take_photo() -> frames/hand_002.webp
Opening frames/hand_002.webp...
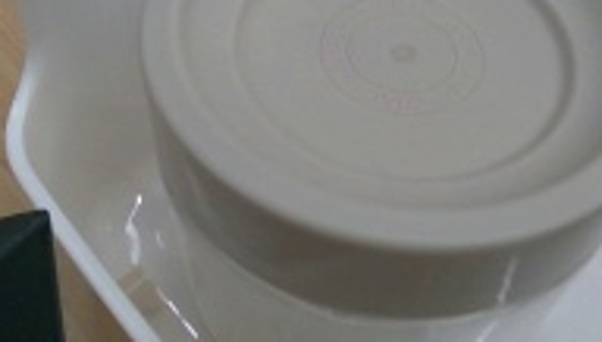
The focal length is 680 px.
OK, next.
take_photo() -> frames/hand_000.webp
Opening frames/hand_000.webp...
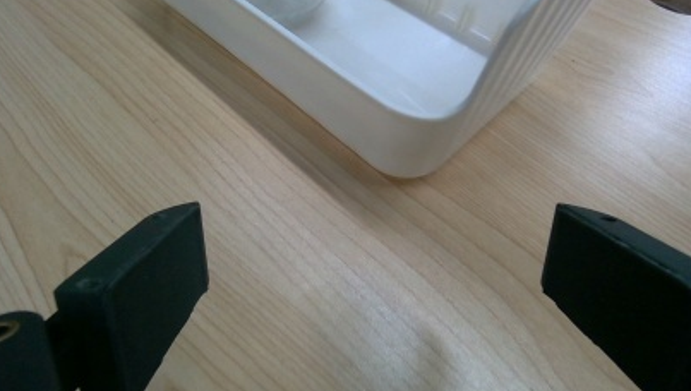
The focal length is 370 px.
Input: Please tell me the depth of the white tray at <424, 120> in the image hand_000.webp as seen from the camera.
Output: 12.8 centimetres
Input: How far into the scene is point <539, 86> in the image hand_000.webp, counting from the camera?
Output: 21.7 centimetres
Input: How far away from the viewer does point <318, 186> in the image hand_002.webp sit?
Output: 8.3 centimetres
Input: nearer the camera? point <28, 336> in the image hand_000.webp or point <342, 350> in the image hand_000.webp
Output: point <28, 336> in the image hand_000.webp
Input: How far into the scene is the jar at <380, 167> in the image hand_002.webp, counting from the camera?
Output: 9.1 centimetres
